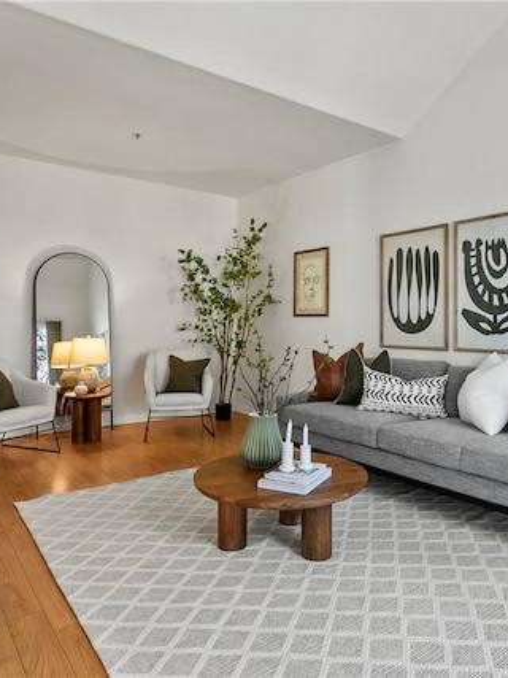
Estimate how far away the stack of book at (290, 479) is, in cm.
240.0
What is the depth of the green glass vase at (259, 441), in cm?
262.9
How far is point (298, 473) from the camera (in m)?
2.41
